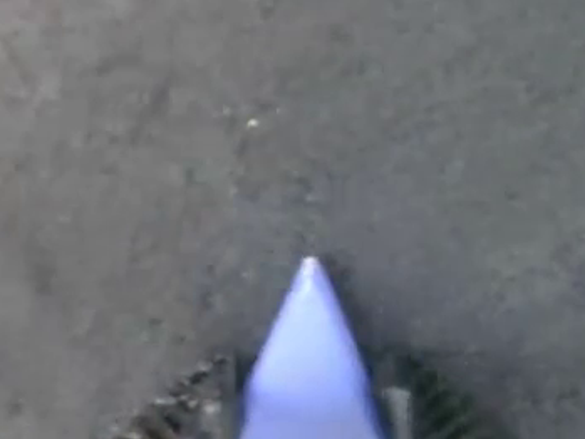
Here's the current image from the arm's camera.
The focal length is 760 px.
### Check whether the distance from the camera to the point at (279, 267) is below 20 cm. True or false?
True.

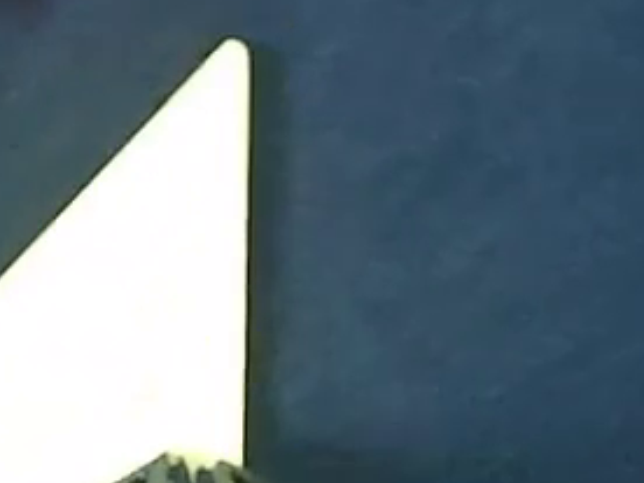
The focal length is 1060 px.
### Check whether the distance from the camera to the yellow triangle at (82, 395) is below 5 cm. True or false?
False.

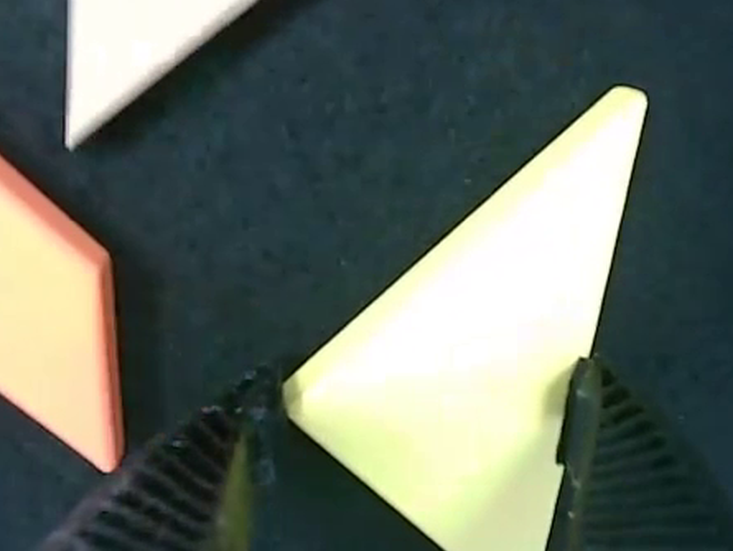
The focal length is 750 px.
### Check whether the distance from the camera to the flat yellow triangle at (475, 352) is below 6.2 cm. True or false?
False.

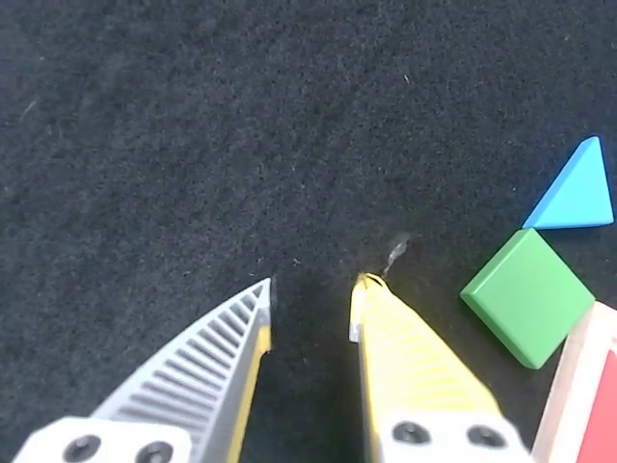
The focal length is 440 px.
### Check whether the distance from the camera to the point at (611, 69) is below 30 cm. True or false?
True.

